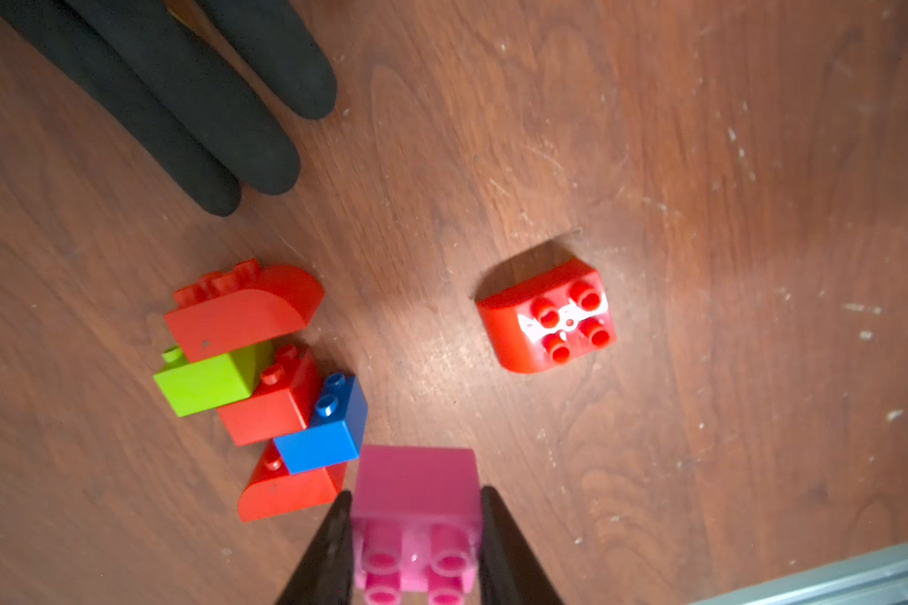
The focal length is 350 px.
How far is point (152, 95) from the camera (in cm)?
11.6
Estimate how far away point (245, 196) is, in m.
0.147
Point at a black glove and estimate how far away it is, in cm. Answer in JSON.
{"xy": [98, 23], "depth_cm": 10.4}
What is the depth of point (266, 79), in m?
0.117
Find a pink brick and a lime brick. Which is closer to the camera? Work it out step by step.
Pink brick: pixel (417, 505), depth: about 8.1 cm
Lime brick: pixel (214, 382), depth: about 14.0 cm
Comparison: 8.1 < 14.0
Answer: pink brick
